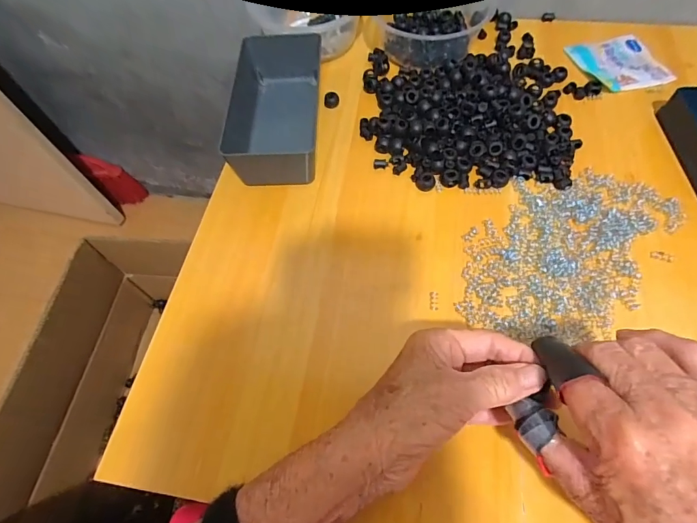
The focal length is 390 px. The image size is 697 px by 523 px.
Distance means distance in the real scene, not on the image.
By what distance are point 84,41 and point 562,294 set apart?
857mm

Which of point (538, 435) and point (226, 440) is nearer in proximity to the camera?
point (538, 435)

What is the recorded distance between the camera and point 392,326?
1.065 feet

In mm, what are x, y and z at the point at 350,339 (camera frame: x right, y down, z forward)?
(2, 64, 321)

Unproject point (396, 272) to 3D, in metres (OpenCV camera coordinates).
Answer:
(0.043, 0.009, 0.349)

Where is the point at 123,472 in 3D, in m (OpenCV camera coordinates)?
(-0.159, 0.149, 0.277)

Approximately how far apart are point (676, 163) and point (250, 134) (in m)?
0.439

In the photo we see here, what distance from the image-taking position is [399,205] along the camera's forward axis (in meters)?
0.387

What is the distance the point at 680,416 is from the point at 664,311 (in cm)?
18.5

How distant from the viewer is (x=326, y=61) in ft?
1.617

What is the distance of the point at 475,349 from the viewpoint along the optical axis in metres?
0.252

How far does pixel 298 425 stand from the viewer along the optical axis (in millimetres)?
290

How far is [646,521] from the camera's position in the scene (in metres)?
0.172

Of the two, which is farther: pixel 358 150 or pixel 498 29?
pixel 498 29

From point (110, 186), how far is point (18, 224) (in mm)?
487

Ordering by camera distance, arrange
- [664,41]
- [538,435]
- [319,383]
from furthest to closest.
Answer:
[664,41] → [319,383] → [538,435]

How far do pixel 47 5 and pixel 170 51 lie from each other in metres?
0.196

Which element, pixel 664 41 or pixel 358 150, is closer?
pixel 358 150

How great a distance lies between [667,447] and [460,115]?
33.7 cm

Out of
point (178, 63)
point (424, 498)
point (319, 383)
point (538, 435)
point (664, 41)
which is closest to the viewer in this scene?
point (538, 435)

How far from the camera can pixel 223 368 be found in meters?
0.309

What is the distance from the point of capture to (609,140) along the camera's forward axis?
0.407 metres

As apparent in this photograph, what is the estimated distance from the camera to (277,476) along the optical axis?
21.3cm
